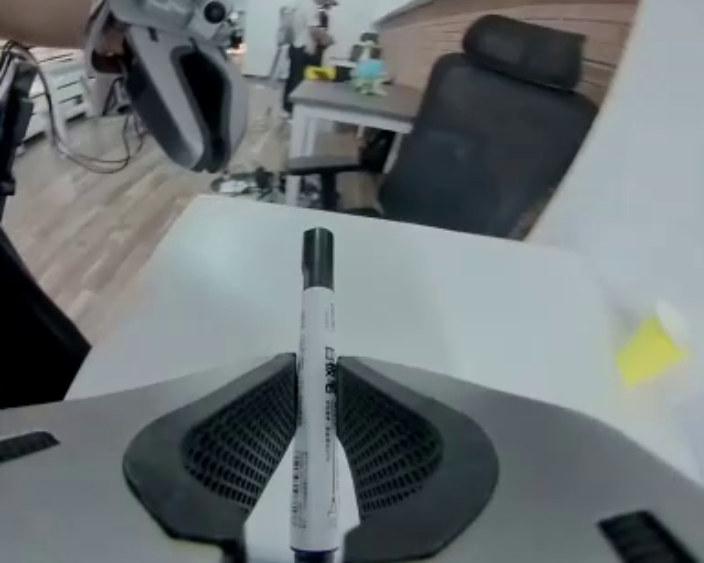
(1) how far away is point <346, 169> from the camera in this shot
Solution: Around 77.7 cm.
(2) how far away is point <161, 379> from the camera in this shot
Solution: Around 17.5 cm.
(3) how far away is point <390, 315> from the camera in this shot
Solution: Around 26.3 cm.
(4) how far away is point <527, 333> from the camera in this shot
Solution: Around 28.3 cm.
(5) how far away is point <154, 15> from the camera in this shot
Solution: Around 9.9 cm.
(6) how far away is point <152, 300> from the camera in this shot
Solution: Around 20.9 cm.
